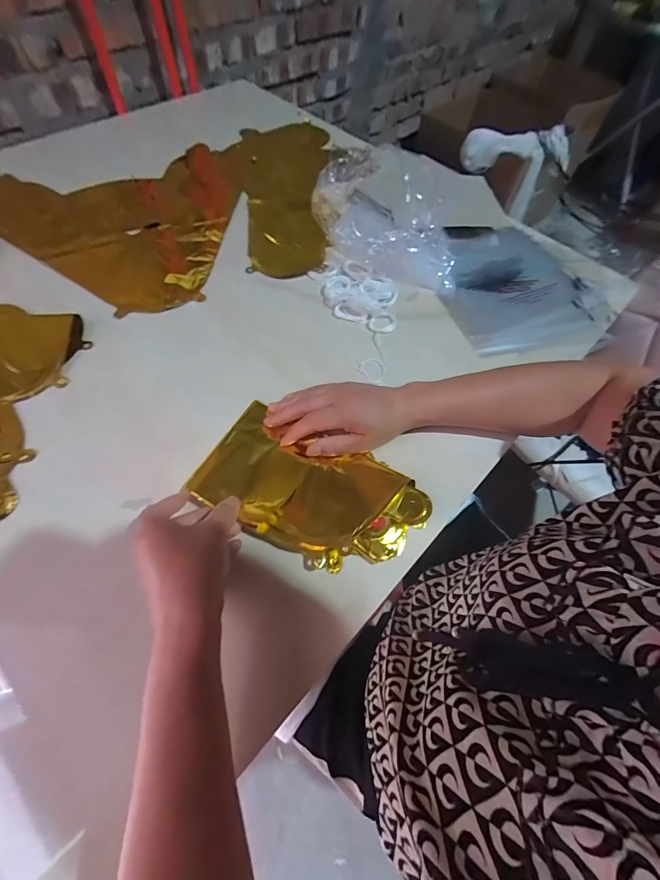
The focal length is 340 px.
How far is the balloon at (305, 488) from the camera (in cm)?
35.1
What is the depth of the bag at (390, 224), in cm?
50.5
